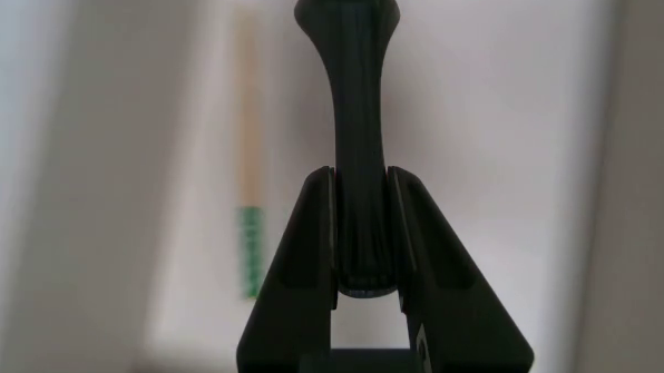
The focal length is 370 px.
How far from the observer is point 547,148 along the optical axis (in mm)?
254

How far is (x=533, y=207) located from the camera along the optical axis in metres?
0.26

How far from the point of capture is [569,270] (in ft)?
0.86

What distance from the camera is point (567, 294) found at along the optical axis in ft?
0.86

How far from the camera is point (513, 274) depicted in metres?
0.27

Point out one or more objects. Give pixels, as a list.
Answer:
- black utensil (359,110)

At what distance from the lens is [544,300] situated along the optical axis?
263mm

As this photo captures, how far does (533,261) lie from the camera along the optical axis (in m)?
0.27
